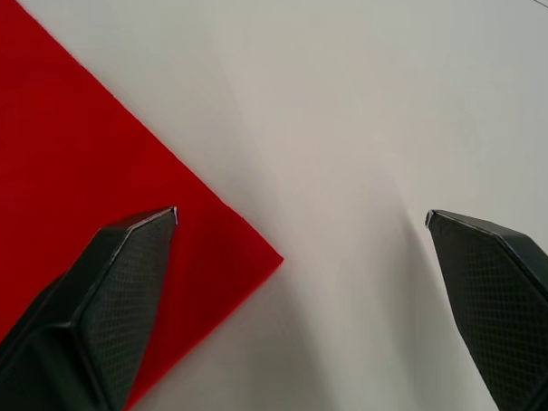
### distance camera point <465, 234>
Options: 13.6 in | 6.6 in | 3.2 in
3.2 in

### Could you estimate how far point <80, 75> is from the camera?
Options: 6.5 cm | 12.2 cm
12.2 cm

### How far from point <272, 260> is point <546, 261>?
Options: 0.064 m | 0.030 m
0.064 m

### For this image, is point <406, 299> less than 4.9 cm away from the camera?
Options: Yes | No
No

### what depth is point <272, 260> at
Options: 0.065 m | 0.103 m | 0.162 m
0.103 m

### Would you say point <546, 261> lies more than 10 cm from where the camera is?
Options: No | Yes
No

